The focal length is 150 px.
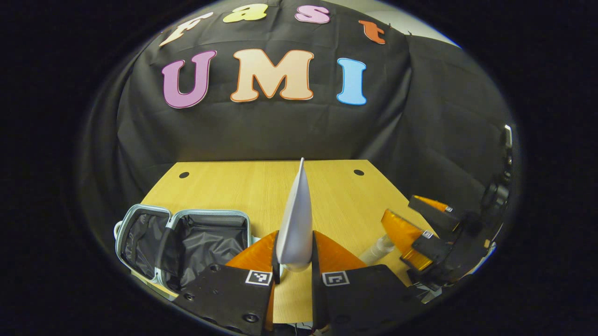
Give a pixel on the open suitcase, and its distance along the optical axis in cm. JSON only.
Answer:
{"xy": [187, 242], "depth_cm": 26.7}

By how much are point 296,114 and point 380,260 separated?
68.3cm

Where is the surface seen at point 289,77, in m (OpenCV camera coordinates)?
(-0.032, -0.436, 0.503)

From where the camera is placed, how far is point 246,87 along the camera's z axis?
49.3 centimetres

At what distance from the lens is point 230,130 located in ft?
1.977

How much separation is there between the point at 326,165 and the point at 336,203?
291 millimetres

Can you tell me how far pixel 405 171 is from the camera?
86.3 cm

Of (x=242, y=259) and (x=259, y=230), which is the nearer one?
(x=242, y=259)

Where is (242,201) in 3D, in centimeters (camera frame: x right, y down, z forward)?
(-19.0, 12.2, 47.7)

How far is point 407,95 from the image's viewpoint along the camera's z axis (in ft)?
2.053

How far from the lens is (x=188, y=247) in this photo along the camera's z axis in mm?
258

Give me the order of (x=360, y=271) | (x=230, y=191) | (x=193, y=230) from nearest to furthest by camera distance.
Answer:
(x=360, y=271)
(x=193, y=230)
(x=230, y=191)

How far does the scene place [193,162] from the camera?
665mm

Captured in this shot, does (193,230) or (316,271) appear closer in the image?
(316,271)

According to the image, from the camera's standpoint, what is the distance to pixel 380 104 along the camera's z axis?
64.3cm

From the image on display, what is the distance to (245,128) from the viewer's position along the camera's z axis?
24.02 inches

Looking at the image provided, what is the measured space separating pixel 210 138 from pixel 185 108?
0.214 m

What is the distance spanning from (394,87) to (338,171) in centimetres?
65.4
